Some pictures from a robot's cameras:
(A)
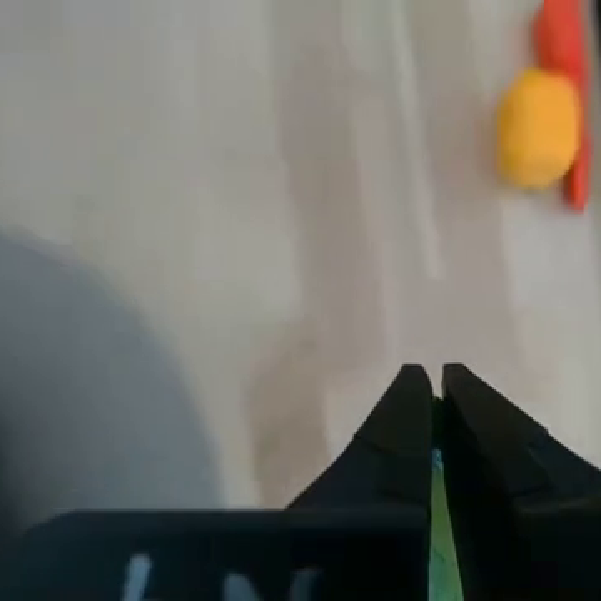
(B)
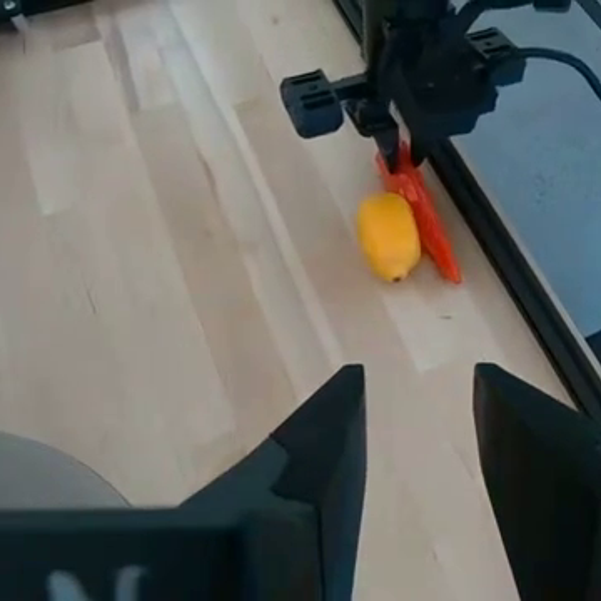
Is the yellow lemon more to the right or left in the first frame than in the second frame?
Right.
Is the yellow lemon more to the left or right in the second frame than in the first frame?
Left.
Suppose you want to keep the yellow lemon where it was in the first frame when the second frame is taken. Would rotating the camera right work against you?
Yes.
